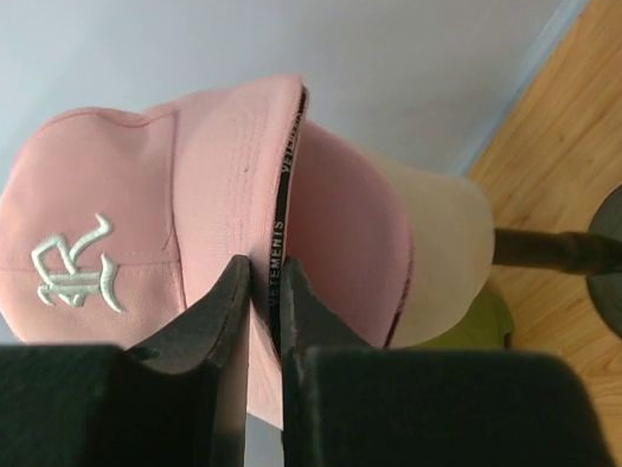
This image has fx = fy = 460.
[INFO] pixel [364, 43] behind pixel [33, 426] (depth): 52.1 cm
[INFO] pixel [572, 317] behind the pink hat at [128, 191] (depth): 29.6 cm
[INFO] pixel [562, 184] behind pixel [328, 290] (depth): 34.6 cm
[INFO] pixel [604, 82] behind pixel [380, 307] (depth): 29.2 cm
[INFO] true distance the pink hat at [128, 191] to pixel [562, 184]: 48.3 cm
